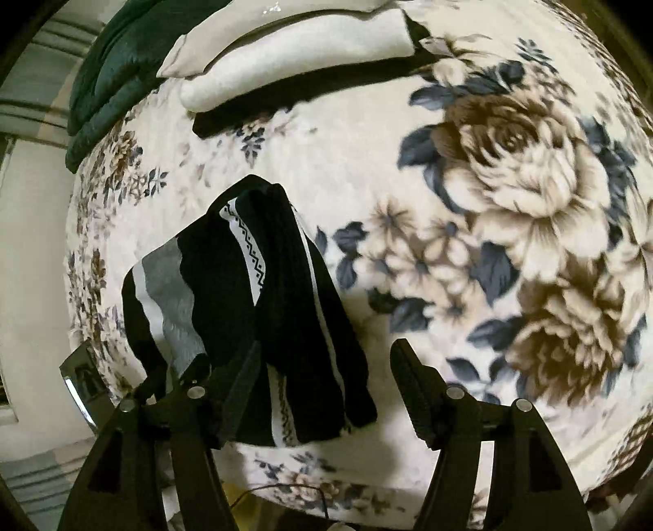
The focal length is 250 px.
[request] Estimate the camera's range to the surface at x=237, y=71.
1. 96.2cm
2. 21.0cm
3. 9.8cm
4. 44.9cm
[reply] 2
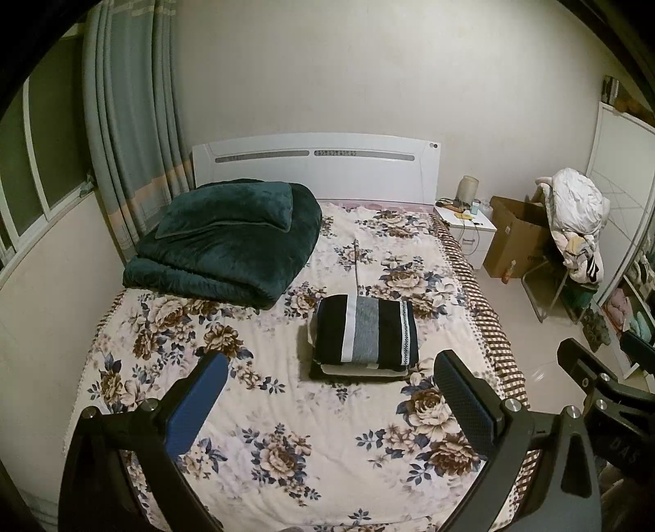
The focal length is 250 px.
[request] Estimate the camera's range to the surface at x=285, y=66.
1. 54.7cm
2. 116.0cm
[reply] 2
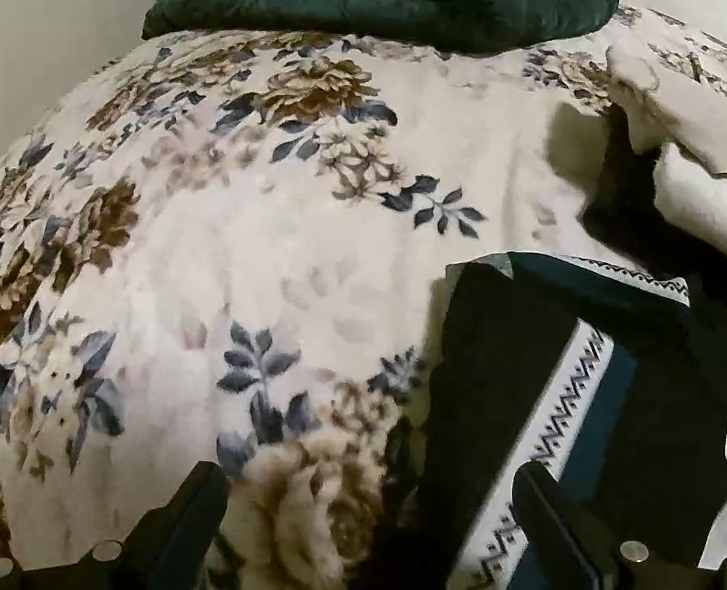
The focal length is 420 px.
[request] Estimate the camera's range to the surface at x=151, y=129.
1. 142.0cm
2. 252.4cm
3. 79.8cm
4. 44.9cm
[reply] 4
